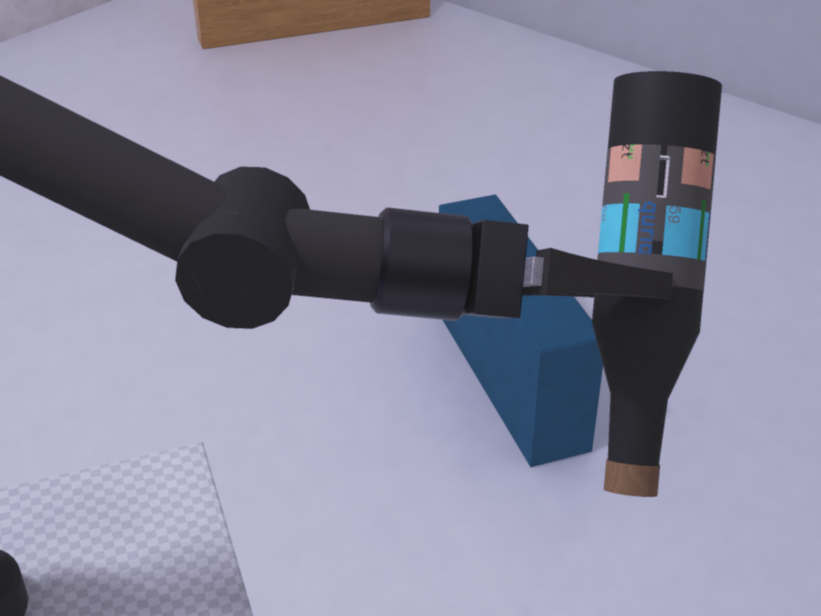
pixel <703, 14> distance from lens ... 305.1 cm.
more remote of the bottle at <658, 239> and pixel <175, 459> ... Pixel <175, 459>.
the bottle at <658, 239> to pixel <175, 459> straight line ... 55.1 cm.
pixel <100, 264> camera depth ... 248.5 cm.
